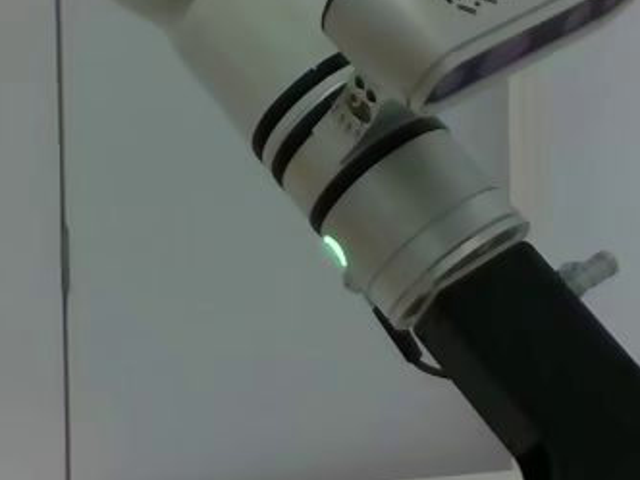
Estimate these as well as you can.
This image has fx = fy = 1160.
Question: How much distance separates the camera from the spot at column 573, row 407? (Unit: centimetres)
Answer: 37.8

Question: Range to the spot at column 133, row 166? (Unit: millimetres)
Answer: 815

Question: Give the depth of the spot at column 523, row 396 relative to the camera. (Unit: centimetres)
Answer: 37.9

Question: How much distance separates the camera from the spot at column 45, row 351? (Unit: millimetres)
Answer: 796

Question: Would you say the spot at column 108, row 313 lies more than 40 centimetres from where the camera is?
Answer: yes

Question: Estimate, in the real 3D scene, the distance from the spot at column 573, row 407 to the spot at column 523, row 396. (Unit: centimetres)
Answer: 1.6

